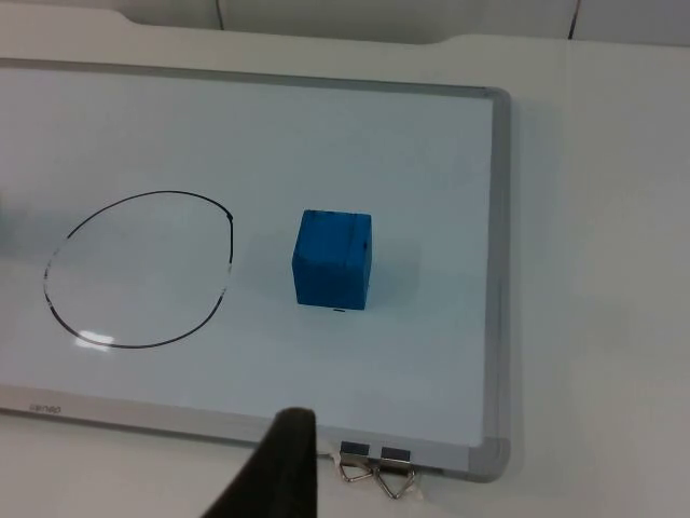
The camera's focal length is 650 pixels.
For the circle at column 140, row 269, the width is 14cm.
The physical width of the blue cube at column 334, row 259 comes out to 5cm.
